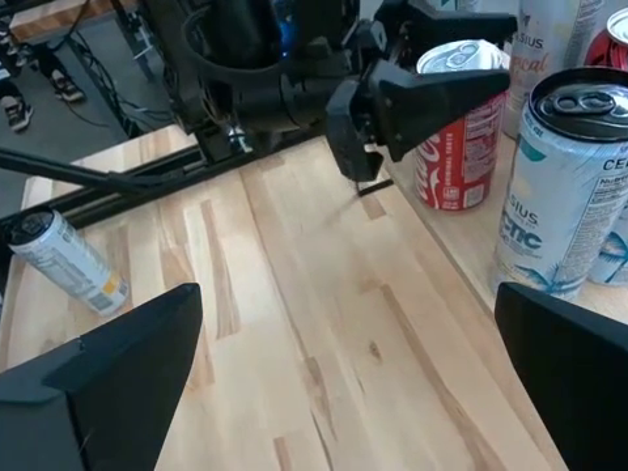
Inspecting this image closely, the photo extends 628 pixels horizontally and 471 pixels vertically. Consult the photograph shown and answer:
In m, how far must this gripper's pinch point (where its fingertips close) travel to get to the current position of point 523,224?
0.159

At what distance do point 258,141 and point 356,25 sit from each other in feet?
0.415

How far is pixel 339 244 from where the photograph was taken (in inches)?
21.47

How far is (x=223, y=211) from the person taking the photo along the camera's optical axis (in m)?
0.627

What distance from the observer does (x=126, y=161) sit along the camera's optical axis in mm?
750

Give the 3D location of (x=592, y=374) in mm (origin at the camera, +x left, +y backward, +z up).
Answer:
(-50, -76, -25)

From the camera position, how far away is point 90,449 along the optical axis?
0.206ft

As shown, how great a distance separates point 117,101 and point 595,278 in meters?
1.739

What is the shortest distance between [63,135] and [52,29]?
0.565 meters

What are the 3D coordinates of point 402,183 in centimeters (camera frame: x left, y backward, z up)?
(-8.2, -39.3, 4.8)

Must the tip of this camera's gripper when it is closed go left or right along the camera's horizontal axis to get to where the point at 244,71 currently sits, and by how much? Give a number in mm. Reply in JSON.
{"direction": "left", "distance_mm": 62}

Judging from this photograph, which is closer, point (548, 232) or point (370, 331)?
point (548, 232)

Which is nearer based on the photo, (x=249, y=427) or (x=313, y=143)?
(x=249, y=427)

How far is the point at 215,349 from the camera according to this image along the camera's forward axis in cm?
48.8

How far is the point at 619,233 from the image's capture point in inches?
9.76

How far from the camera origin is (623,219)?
23.7 centimetres

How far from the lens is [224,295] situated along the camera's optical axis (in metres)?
0.534

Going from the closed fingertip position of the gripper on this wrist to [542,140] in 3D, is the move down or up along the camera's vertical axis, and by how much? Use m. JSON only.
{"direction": "up", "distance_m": 0.060}

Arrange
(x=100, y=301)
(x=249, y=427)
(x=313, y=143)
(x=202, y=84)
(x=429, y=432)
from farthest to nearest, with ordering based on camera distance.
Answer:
(x=313, y=143) > (x=100, y=301) > (x=249, y=427) > (x=429, y=432) > (x=202, y=84)

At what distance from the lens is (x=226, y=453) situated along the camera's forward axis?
0.415 m

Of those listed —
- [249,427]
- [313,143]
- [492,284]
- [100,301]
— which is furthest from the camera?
[313,143]

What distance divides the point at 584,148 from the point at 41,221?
0.487 meters

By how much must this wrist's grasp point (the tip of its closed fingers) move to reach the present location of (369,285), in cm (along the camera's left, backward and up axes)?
(-5.4, -39.0, -4.1)

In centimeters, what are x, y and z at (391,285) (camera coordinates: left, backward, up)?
(-9.0, -49.3, -5.8)

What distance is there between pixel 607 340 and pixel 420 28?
290mm

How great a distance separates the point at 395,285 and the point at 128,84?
89.53 inches

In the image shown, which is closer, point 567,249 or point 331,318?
point 567,249
